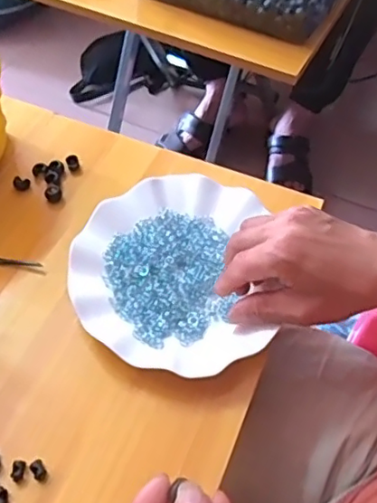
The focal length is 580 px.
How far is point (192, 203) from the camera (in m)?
0.468
